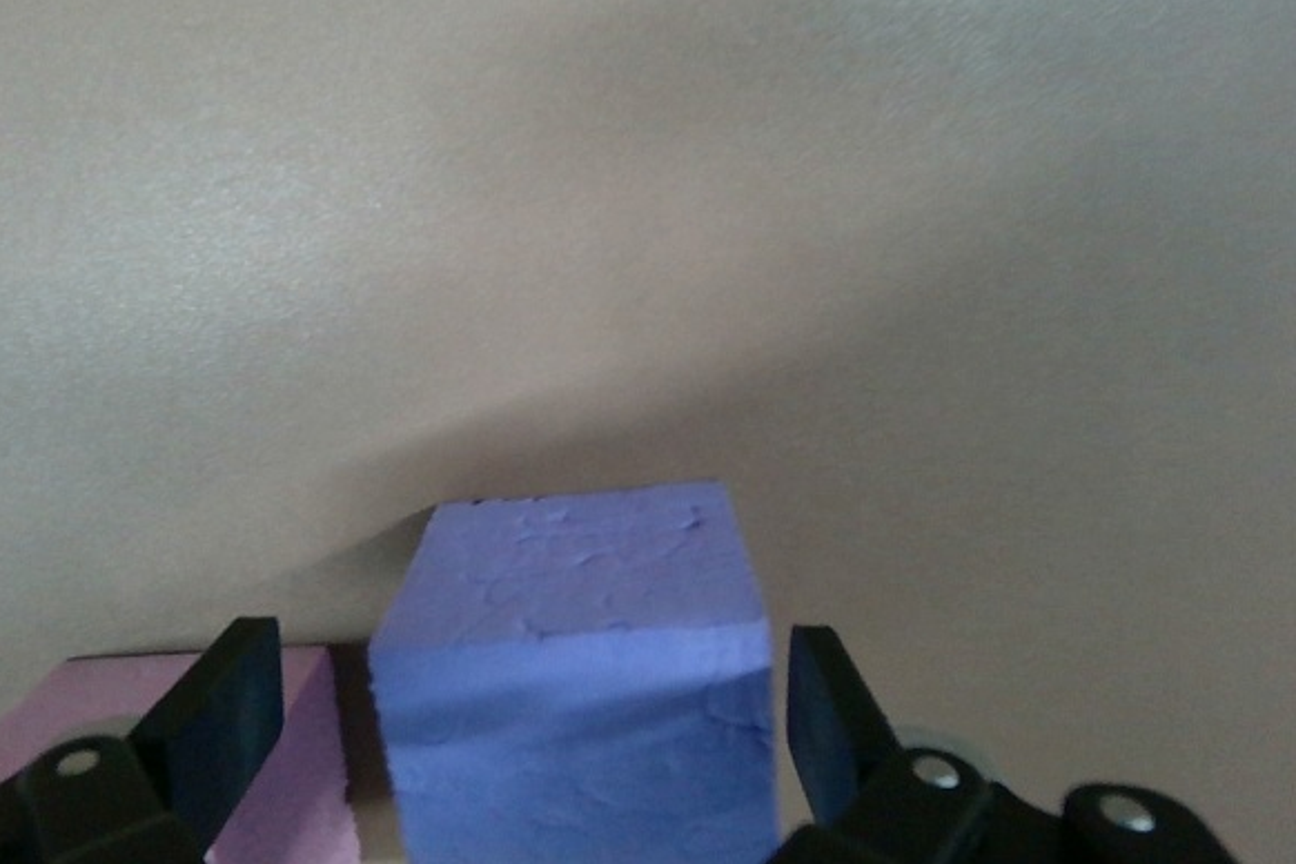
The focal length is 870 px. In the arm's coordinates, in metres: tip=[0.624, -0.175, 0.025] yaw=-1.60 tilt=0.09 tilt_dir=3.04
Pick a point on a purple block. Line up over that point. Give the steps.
Purple block: at (580, 655)
Where the gripper would land: (536, 669)
Error right in the image: about 0.009 m
Error up in the image: about 0.019 m
Image right, in the arm's axes = (cos(yaw), sin(yaw)) = (cos(-1.60), sin(-1.60)) = (-0.029, -1.000)
Image up, in the arm's axes = (-sin(yaw), cos(yaw)) = (1.000, -0.029)
Move = error right * image right + error up * image up = 0.009 * (-0.029, -1.000) + 0.019 * (1.000, -0.029) = (0.019, -0.010) m
Goal = tip + move = (0.624, -0.175) + (0.019, -0.010) = (0.643, -0.185) m
Distance to move = sqrt(0.019^2 + (-0.010)^2) = 0.021 m
Lined up already (within 0.02 m)? 0.021 >= 0.02, so no
